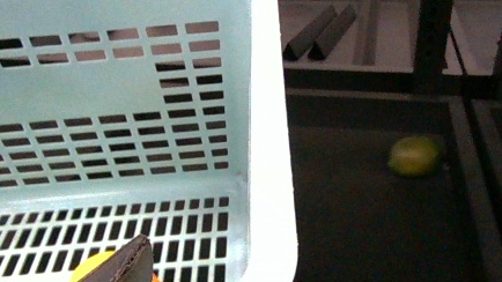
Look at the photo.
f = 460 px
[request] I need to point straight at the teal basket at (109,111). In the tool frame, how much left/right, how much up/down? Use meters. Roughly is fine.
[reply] 0.17 meters to the left and 0.09 meters down.
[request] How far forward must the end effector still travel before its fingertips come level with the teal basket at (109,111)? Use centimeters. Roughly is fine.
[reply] 27 centimeters.
